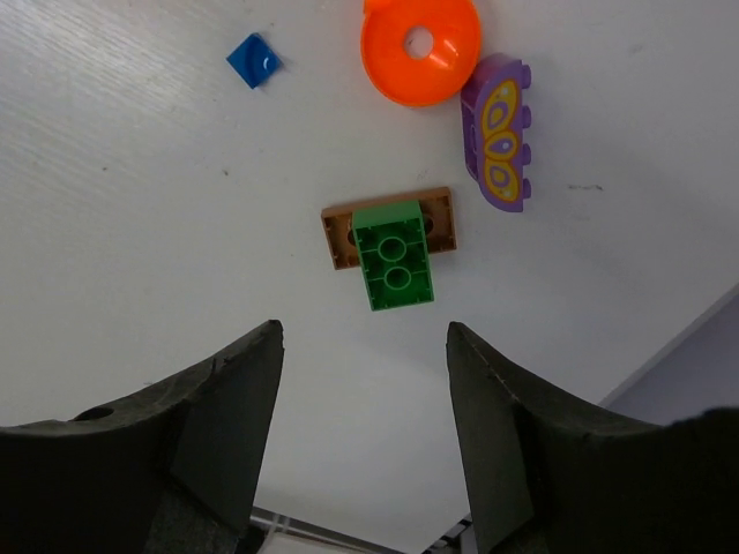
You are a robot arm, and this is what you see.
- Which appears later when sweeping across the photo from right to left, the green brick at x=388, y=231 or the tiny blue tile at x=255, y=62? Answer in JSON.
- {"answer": "the tiny blue tile"}
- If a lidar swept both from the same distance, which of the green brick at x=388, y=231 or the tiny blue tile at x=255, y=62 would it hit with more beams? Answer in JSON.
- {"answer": "the green brick"}
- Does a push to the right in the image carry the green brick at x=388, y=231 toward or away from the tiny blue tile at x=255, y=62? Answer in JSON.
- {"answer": "away from"}
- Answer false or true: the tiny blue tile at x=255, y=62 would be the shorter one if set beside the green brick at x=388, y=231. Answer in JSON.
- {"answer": "true"}
